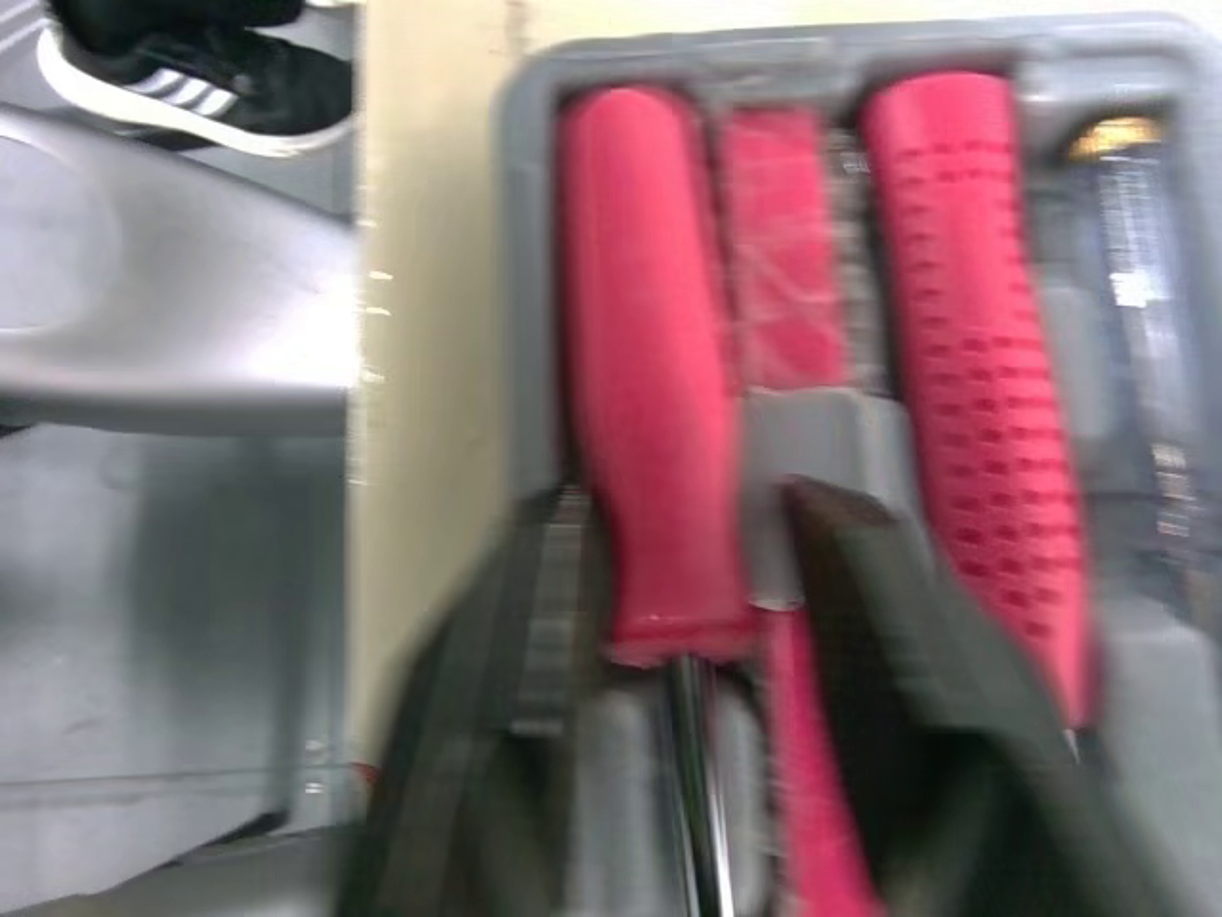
Tell me the distance from the camera to the outermost red handle at <648, 381>. Roughly is fine. Answer in a sentence.

The camera is 10 centimetres from the outermost red handle at <648, 381>.

Can you tell whether the outermost red handle at <648, 381> is broader than 6 centimetres?

nope

What's the real length of the outermost red handle at <648, 381>, longest dimension? Roughly is fine. Tell me briefly.

Looks like 8 centimetres.

